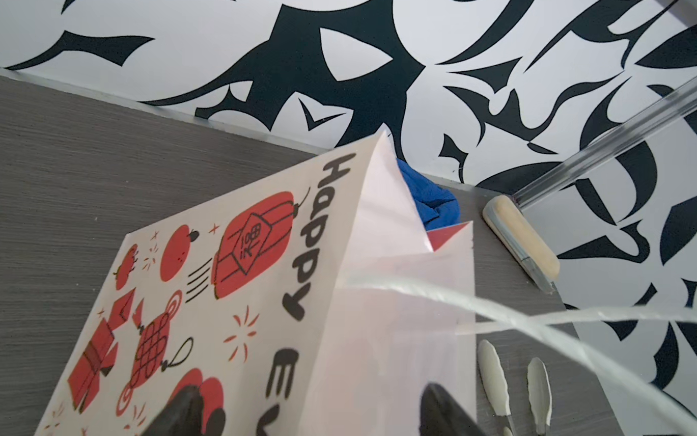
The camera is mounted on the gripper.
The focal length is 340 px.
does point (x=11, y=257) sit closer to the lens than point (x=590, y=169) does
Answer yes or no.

Yes

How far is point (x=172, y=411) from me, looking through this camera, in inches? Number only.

2.8

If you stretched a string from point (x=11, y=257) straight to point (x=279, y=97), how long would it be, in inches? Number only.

14.4

